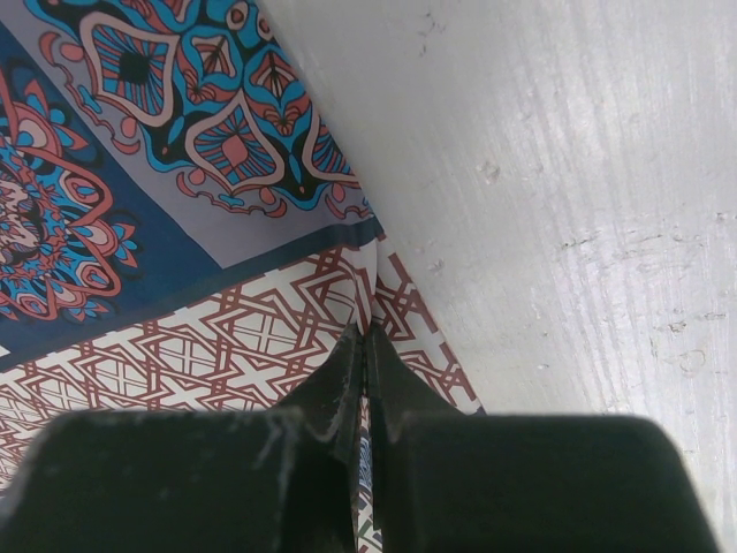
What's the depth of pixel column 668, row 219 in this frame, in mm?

109 mm.

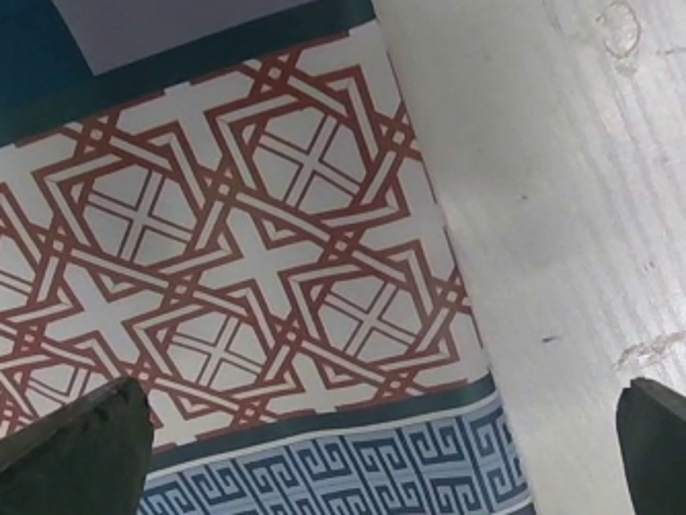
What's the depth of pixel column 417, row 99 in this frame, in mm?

157 mm.

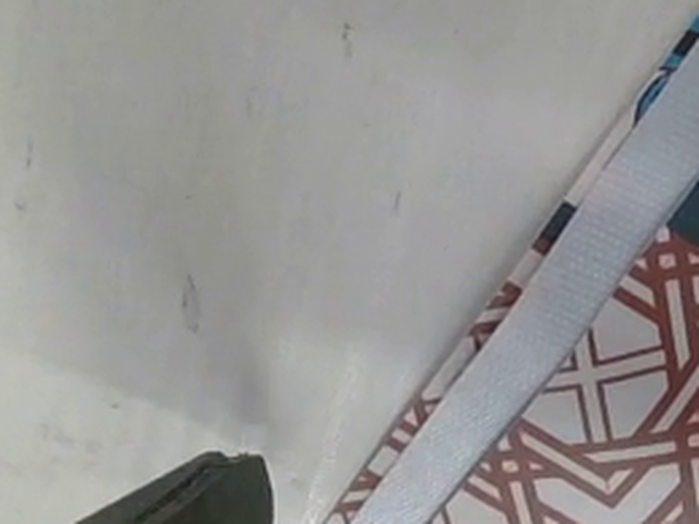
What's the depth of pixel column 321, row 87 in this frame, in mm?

137 mm.

